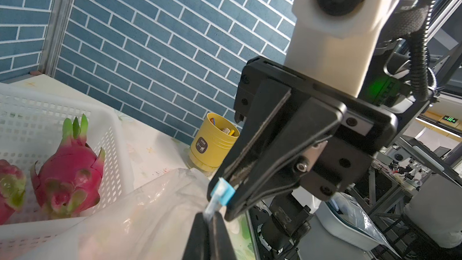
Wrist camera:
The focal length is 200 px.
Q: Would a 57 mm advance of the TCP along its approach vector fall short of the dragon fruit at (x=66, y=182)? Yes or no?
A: Yes.
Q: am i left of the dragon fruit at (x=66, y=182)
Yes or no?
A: No.
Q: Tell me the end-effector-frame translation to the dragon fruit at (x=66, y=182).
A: Left by 197 mm, then down by 128 mm, then forward by 136 mm.
